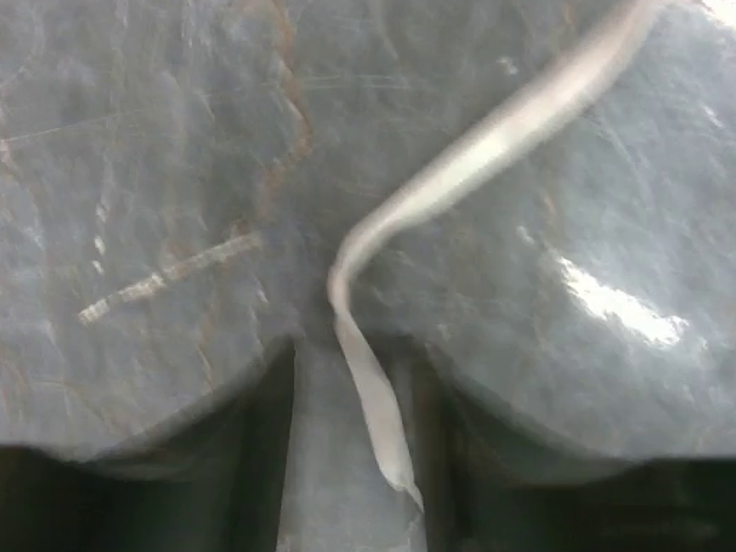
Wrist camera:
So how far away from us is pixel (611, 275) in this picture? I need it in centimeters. roughly 13.6 centimeters
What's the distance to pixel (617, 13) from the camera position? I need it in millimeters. roughly 118 millimeters
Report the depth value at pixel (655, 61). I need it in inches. roughly 4.7 inches
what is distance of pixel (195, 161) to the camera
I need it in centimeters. roughly 14.7 centimeters
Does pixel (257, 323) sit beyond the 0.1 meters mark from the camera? yes
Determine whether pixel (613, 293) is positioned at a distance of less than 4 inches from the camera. no
